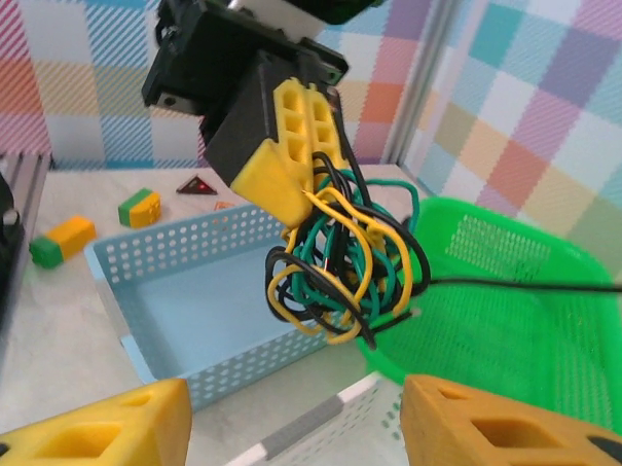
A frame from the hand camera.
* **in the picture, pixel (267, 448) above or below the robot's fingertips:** below
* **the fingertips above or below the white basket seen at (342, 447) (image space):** above
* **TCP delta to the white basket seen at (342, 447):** 50 millimeters right; 278 millimeters down; 200 millimeters forward
